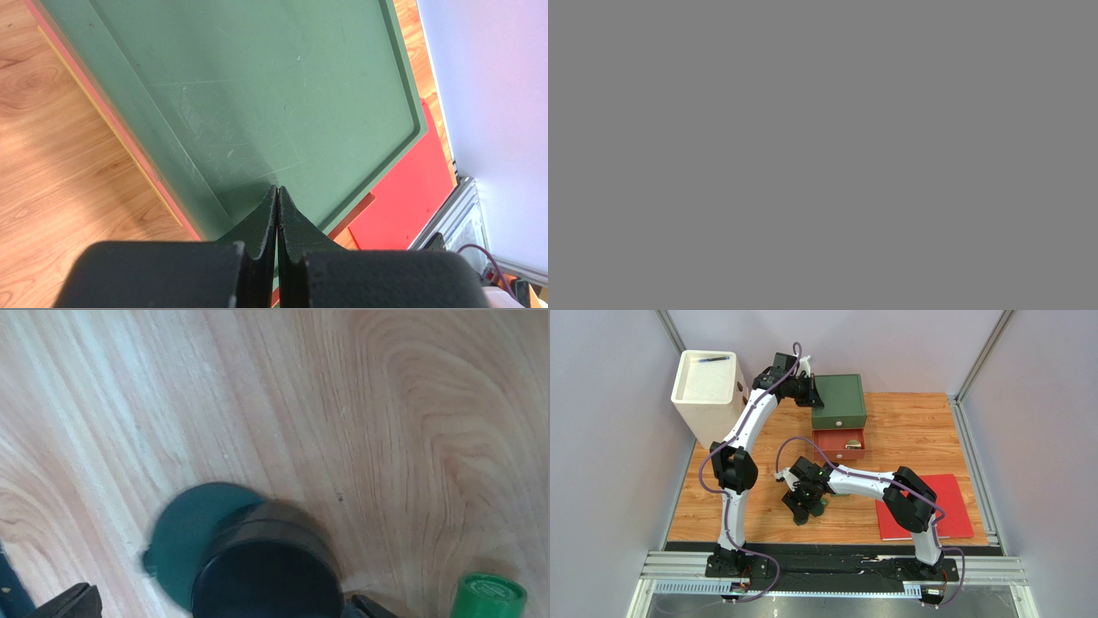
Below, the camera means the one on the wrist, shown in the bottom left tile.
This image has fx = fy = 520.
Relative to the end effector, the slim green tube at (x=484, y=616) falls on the right.
